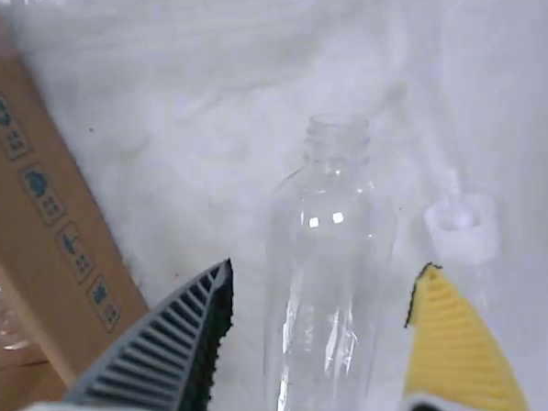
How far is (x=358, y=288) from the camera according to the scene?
175 mm

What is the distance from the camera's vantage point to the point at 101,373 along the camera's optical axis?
0.272 ft

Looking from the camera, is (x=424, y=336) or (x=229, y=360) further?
(x=229, y=360)

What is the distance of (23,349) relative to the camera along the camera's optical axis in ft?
0.699

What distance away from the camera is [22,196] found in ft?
0.400

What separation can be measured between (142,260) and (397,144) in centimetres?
11.4

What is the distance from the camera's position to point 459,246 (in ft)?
0.534

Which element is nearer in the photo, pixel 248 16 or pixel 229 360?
pixel 248 16

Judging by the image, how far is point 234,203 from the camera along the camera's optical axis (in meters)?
0.164

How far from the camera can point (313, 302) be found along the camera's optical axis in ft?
0.592

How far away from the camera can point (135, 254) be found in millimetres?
176

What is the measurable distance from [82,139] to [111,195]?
2.4 cm

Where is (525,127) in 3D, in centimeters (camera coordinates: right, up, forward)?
(8.6, 2.6, 14.3)

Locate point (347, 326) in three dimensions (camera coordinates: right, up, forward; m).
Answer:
(0.033, -0.054, 0.184)

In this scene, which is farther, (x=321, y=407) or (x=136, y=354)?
(x=321, y=407)

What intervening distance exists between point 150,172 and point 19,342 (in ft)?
0.420

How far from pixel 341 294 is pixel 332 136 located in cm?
6.9

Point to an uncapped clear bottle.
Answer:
[336, 173]
